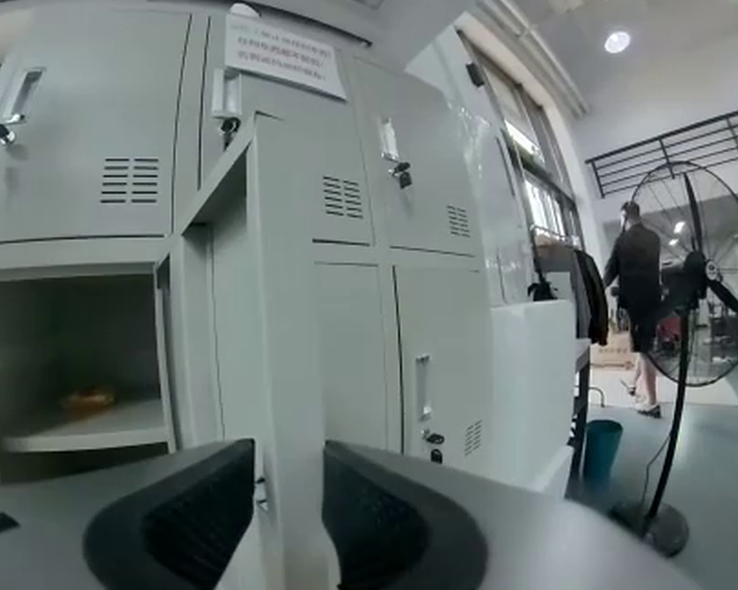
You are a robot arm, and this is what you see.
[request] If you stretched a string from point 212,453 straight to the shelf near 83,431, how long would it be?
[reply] 13.6 inches
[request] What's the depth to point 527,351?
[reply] 23.1 inches
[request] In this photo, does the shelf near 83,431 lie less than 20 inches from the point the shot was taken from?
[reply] Yep
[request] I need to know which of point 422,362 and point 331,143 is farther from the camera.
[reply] Point 422,362
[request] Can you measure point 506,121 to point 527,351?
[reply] 139.2 inches
